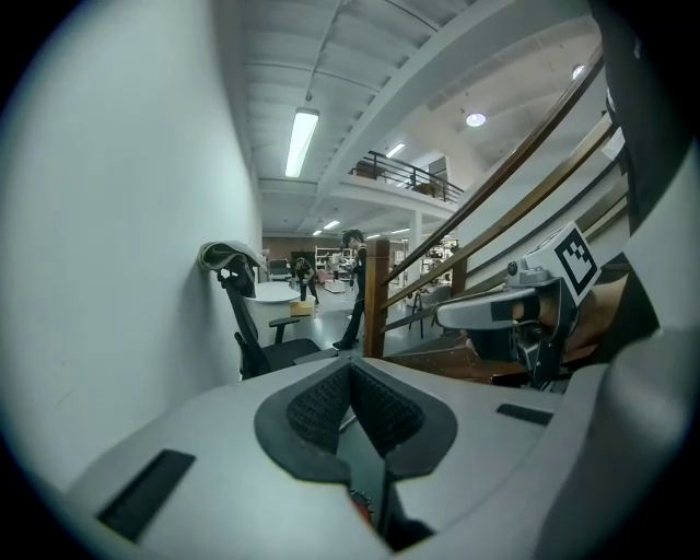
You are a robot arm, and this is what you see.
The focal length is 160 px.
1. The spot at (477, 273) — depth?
about 1.97m
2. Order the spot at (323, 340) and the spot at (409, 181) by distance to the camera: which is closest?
the spot at (323, 340)
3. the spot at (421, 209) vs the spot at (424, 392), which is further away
the spot at (421, 209)
